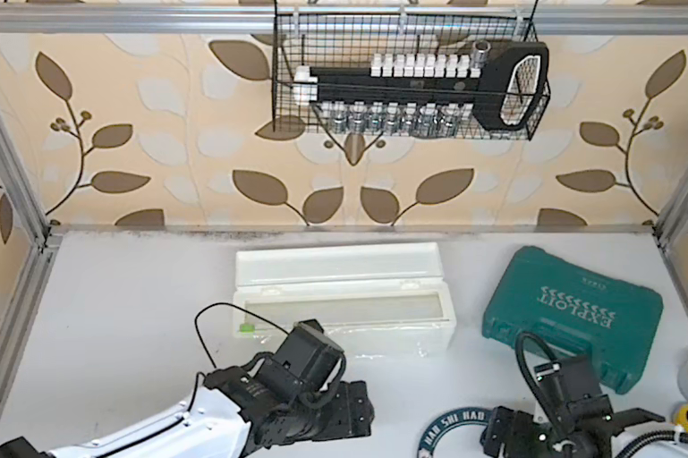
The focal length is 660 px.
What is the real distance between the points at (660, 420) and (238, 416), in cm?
42.0
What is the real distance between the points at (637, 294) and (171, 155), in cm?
81.4
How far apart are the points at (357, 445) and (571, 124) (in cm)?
63.4
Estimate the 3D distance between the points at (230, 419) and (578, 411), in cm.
39.5
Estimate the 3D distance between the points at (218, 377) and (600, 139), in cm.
82.2
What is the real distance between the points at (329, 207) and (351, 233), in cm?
6.6
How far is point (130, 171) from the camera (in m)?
1.165
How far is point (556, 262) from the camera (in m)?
1.129
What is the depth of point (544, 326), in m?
1.036
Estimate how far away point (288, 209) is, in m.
1.239
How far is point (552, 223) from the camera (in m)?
1.261
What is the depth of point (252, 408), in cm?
61.1
